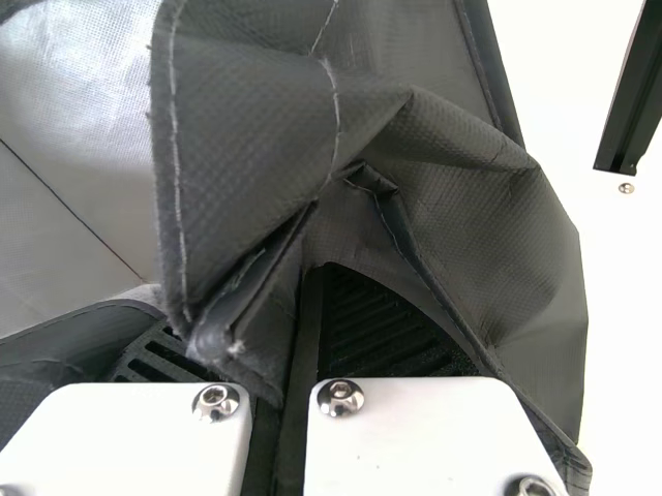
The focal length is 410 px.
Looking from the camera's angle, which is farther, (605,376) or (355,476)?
(605,376)

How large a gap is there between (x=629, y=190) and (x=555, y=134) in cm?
9.4

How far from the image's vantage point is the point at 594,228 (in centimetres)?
41.1

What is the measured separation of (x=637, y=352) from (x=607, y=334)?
0.025 meters

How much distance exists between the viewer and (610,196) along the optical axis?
0.423 meters

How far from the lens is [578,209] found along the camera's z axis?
16.83 inches

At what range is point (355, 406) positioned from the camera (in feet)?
0.219

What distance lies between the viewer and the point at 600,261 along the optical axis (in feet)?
1.285

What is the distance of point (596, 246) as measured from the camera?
0.400 m

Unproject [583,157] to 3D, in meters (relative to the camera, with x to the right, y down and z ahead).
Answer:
(0.278, -0.099, 0.444)

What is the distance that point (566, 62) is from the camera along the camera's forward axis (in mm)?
420

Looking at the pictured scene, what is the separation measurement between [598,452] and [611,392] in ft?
0.164

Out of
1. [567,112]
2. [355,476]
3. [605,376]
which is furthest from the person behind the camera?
[567,112]

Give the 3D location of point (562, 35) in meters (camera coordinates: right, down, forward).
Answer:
(0.244, -0.224, 0.425)

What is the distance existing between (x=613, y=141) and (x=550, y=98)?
76 millimetres

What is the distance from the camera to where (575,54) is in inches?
16.52

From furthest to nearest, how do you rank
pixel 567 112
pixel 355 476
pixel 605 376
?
pixel 567 112 > pixel 605 376 > pixel 355 476

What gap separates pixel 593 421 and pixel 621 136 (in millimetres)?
273

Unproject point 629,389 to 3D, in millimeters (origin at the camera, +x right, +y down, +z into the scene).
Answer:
(245, 117, 331)

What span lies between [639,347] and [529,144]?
9.54 inches

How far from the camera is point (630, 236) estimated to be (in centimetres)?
39.6
